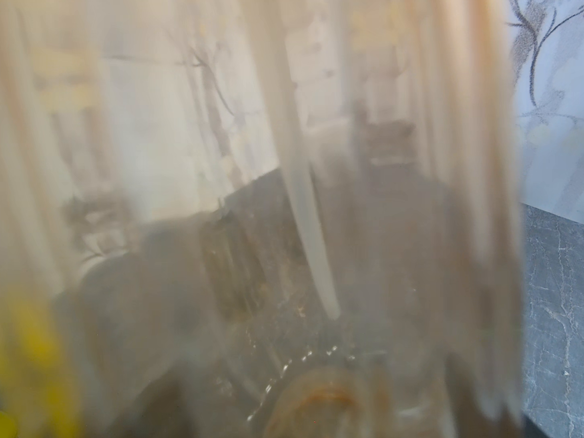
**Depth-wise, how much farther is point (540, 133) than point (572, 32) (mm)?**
81 mm.

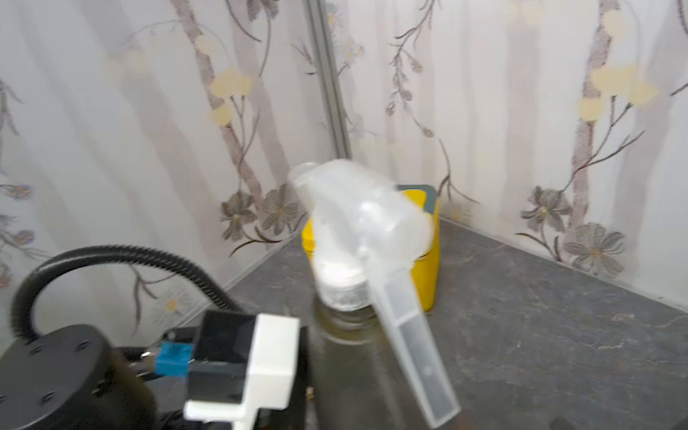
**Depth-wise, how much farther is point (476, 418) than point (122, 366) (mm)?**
314 mm.

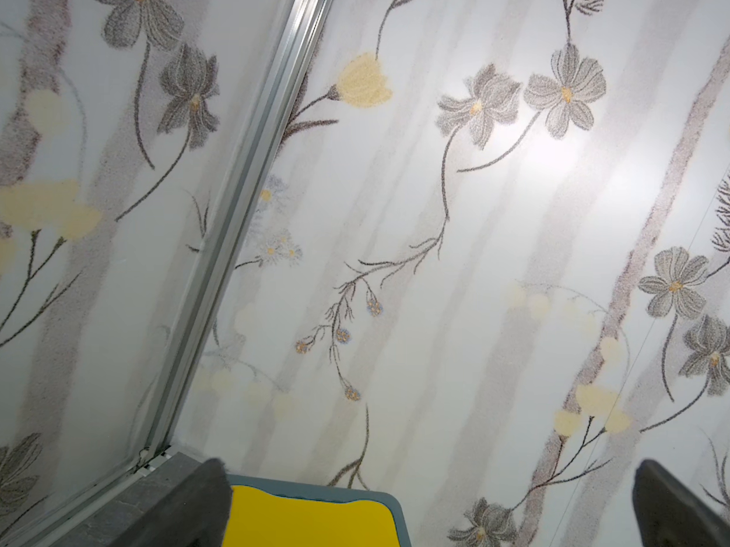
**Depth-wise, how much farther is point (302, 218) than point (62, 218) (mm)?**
191 mm.

